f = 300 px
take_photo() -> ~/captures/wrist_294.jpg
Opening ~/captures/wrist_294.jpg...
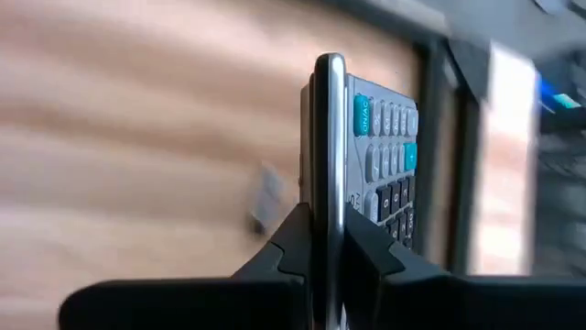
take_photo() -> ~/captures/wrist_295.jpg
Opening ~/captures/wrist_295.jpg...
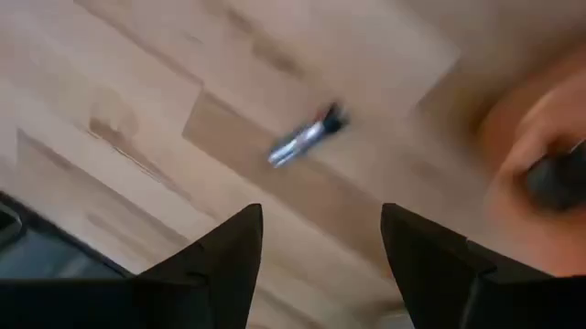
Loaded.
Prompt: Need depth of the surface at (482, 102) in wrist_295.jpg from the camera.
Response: 14.1cm, roughly.

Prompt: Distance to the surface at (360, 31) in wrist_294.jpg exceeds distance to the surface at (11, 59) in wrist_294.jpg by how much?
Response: About 9.6cm.

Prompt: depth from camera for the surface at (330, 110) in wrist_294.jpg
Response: Its depth is about 7.4cm.

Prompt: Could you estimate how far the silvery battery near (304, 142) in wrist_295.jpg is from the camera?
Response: I'd say 17.4cm.

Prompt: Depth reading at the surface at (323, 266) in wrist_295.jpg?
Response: 22.1cm from the camera.

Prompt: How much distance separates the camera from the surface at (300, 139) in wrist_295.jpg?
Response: Maybe 17.4cm.

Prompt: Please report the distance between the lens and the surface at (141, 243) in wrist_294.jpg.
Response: About 18.6cm.

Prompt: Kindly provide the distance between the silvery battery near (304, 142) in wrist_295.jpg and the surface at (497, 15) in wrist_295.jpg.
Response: The distance is about 10.7cm.

